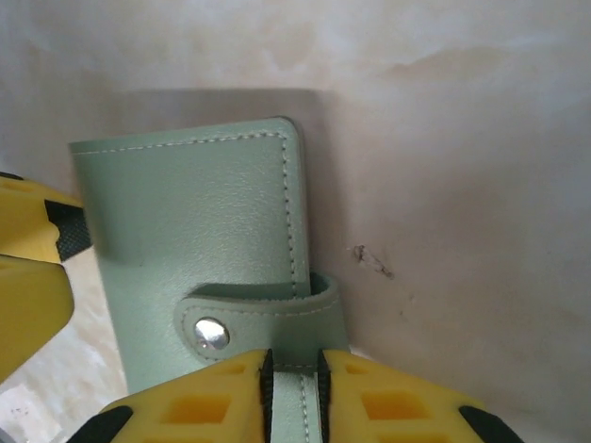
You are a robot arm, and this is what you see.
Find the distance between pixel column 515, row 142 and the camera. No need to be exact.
Approximately 3 in.

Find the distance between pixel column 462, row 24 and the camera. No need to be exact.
Approximately 3 in.

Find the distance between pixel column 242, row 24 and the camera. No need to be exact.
Approximately 4 in.

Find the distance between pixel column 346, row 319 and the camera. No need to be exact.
Approximately 4 in.

